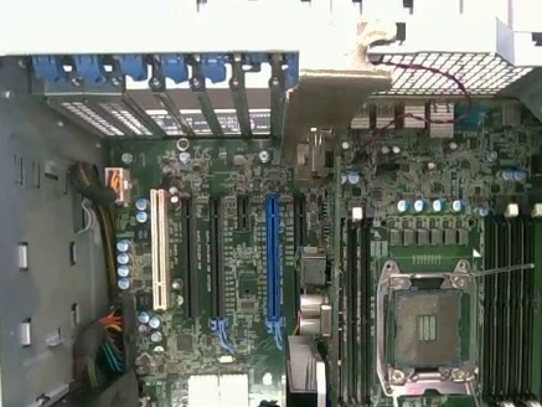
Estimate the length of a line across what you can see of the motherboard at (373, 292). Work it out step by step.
Real size ≈ 31.6 cm
Opposite edges: (122, 292), (541, 292)
Apparent size = 541 − 122 = 419 px
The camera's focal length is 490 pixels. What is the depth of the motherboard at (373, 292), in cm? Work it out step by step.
Distance from the camera = focal length × real size ÷ apparent size = 490 × 31.6 ÷ 419 = 37.0 cm
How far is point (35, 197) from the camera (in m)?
0.255
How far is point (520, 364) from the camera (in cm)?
37.3
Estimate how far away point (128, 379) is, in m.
0.332
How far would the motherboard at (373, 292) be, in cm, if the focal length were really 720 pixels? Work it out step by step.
Distance from the camera = focal length × real size ÷ apparent size = 720 × 31.6 ÷ 419 = 54.3 cm
